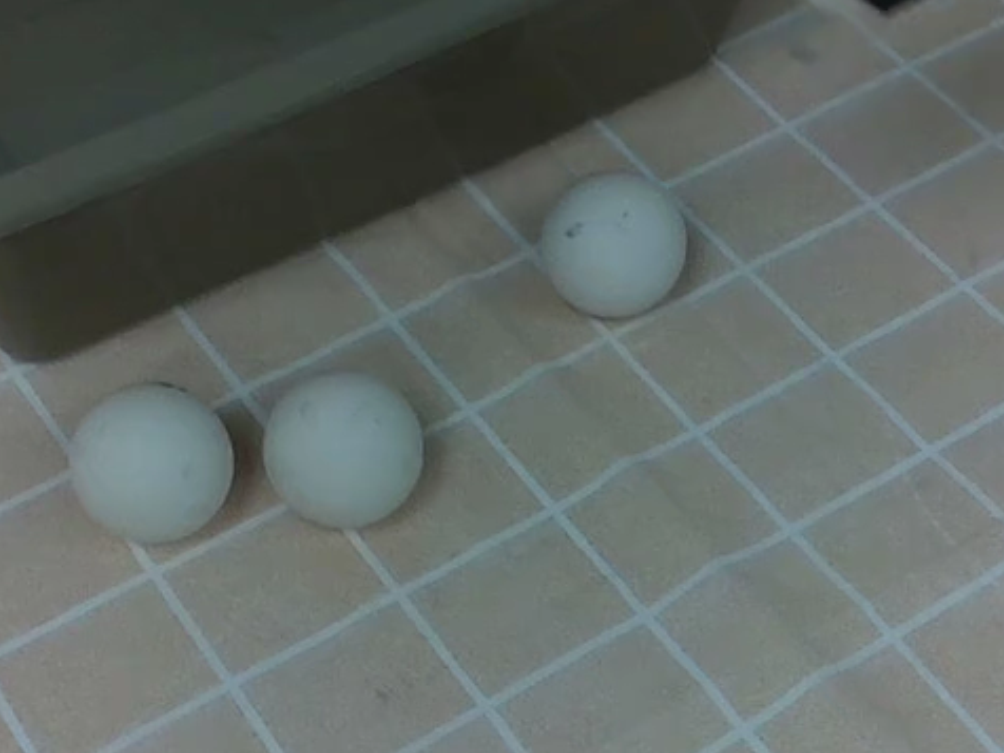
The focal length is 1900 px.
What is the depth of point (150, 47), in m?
0.59
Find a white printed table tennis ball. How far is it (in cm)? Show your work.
Position in the image: (150, 441)
Edges: (80, 423), (221, 504)
Apparent size = sqrt((221 - 80)^2 + (504 - 423)^2) = 163 px
Real size ≈ 3.9 cm
Depth = focal length * real size / apparent size = 1900 * 3.9 / 163 = 45.5 cm
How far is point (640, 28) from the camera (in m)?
0.54
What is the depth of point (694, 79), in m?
0.59
